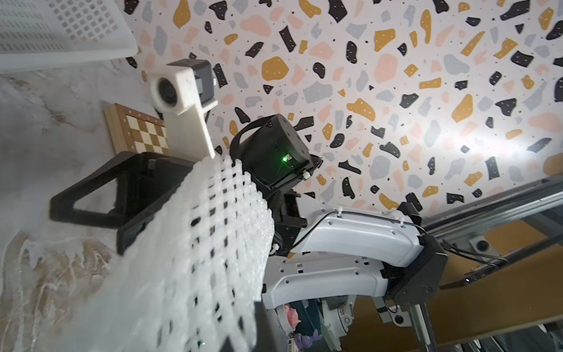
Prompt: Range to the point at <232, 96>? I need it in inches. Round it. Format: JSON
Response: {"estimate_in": 26}

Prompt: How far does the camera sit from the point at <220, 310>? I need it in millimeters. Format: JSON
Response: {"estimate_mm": 87}

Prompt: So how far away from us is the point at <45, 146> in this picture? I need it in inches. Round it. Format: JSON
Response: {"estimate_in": 13}

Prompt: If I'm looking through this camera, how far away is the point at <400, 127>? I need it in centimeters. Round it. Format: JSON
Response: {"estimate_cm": 70}

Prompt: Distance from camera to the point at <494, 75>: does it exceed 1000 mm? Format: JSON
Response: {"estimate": false}

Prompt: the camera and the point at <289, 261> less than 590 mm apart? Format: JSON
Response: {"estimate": true}

